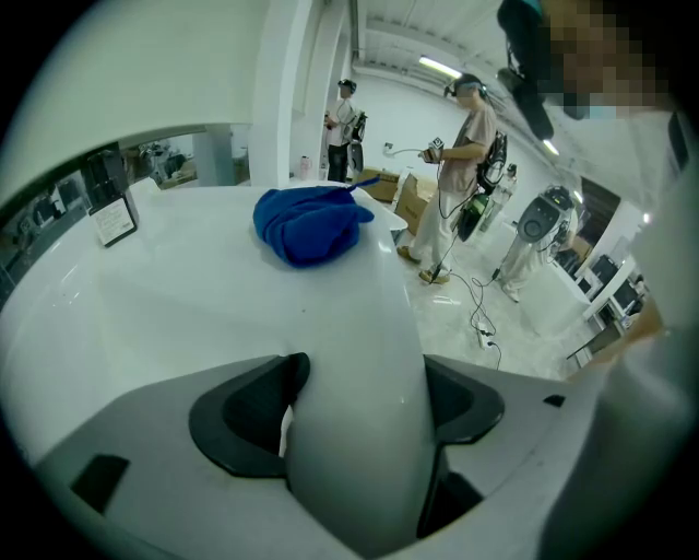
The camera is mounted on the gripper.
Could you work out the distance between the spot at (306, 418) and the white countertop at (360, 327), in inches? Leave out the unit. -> 2
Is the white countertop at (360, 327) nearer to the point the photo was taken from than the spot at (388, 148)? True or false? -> True.
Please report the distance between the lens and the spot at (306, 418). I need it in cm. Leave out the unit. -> 6
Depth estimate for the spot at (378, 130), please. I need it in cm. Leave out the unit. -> 267
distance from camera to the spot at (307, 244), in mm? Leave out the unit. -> 122
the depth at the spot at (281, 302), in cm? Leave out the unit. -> 11
